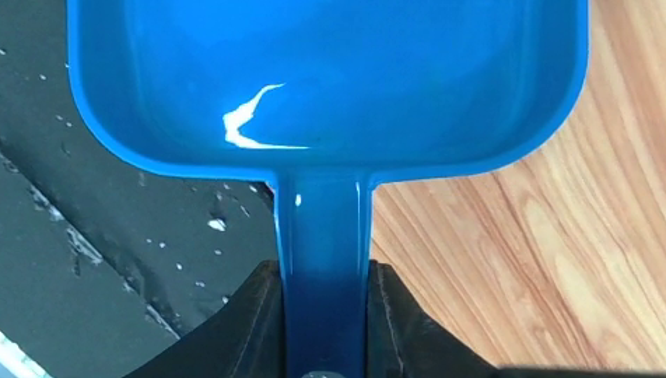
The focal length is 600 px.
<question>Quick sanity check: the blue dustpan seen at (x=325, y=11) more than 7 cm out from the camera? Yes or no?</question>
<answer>yes</answer>
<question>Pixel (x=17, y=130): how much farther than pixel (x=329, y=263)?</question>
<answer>6.4 cm</answer>
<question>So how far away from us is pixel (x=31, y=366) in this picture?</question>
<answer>23.5 cm</answer>
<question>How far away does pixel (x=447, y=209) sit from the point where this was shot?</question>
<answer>22.0 cm</answer>
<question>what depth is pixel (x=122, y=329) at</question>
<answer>22.9 cm</answer>
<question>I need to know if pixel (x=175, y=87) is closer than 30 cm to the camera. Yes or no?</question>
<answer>yes</answer>
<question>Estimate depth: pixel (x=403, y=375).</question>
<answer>8.0 cm</answer>
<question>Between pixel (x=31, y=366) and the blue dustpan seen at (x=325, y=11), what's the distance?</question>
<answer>18.5 cm</answer>
